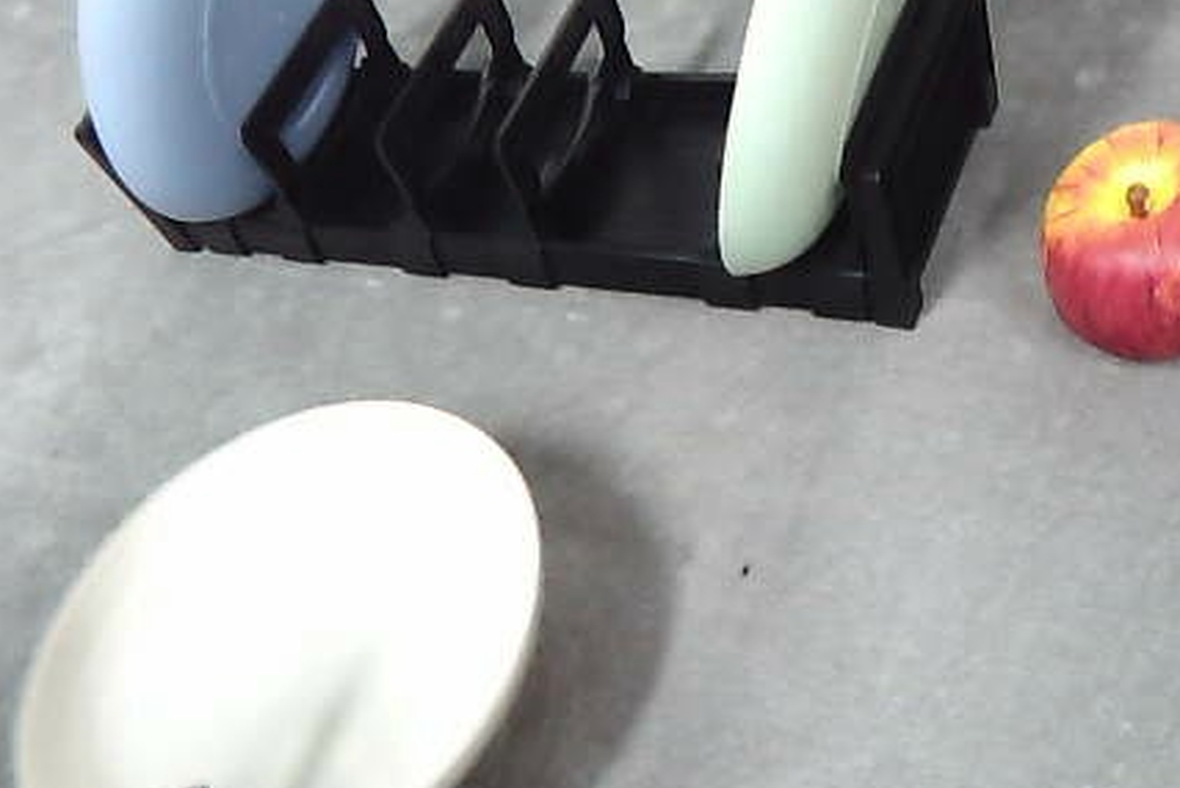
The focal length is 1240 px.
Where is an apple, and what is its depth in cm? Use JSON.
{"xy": [1156, 219], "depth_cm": 39.3}
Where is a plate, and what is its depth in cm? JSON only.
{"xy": [297, 640], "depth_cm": 47.0}
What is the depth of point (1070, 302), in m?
0.42
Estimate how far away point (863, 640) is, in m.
0.42
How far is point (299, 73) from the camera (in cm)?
56.5
